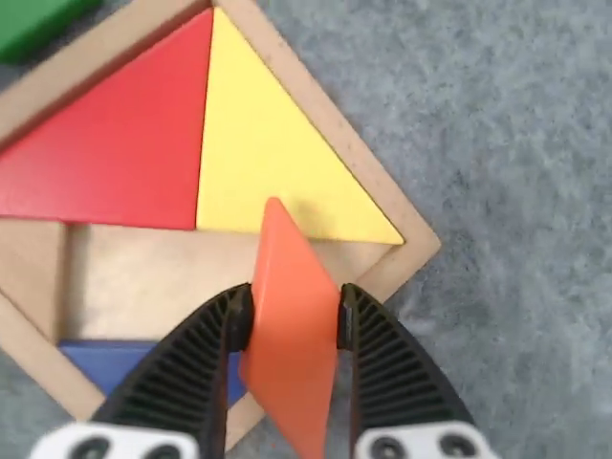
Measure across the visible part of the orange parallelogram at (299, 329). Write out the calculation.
Real span ≈ 2.6 cm
Edge pixels: (252, 323), (337, 334)
Apparent span = √((337 − 252)² + (334 − 323)²) = 86 px
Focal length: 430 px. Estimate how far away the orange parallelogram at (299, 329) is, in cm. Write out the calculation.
Distance from the camera = focal length × real span ÷ apparent span = 430 × 2.6 ÷ 86 = 13.0 cm
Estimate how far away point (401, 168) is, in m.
0.157
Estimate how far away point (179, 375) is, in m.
0.089
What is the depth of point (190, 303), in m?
0.138
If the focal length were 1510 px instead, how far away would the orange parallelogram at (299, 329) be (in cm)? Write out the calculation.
Distance from the camera = focal length × real span ÷ apparent span = 1510 × 2.6 ÷ 86 = 45.7 cm
